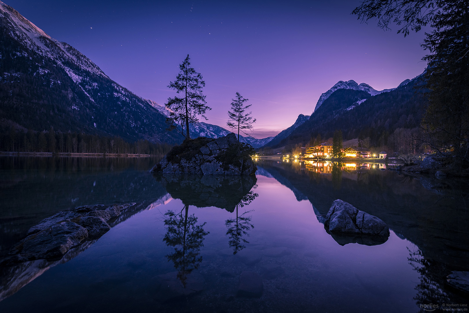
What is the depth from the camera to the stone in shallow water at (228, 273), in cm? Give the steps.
Edge pixels: (219, 274), (234, 274)
Actual size across the view ~ 35.6 cm
Size in pixels = 234 - 219 = 15 px
Focal length ~ 200 px
Depth = focal length * actual size / size in pixels = 200 * 35.6 / 15 = 474.7 cm
